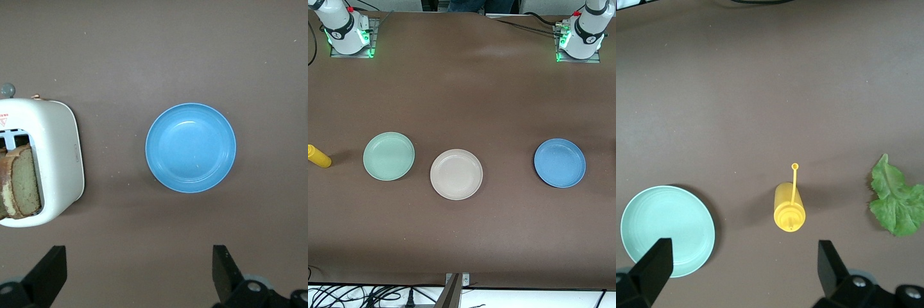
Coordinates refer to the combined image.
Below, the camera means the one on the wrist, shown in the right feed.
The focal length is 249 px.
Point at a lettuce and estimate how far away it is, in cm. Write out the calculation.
Location: (899, 205)
Endpoints: (871, 179), (922, 222)
Size in the image = √((922 − 871)² + (222 − 179)²) = 67 px
Real size ≈ 14.0 cm
Distance from the camera = focal length × real size / size in the image = 249 × 14.0 / 67 = 52.0 cm
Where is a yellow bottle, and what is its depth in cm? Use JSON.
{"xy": [789, 212], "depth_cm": 36.7}
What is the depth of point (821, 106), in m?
0.493
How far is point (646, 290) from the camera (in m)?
0.116
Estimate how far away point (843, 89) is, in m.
0.488
